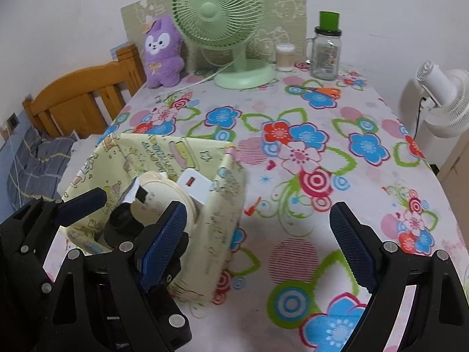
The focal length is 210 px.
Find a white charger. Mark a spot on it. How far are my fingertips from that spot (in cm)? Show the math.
Where the fingertips would meet: at (259, 205), depth ≈ 12.9 cm
White charger: at (194, 184), depth ≈ 20.8 cm
Forward = object depth − fingertip depth = 20.8 − 12.9 = 7.9 cm
Right of the fingertips ≈ -6.7 cm
Down from the fingertips ≈ 0.1 cm
Straight-line distance = √(forward² + right² + down²) = √(7.9² + (-6.7)² + 0.1²) = 10.4 cm
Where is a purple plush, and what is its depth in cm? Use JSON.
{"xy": [161, 54], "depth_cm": 49.4}
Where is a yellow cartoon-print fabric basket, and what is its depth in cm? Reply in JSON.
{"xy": [226, 211], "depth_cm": 19.0}
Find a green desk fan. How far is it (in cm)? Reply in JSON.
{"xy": [216, 11], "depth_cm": 33.0}
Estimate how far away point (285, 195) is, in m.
0.272
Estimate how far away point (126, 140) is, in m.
0.237
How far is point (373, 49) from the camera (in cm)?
56.7
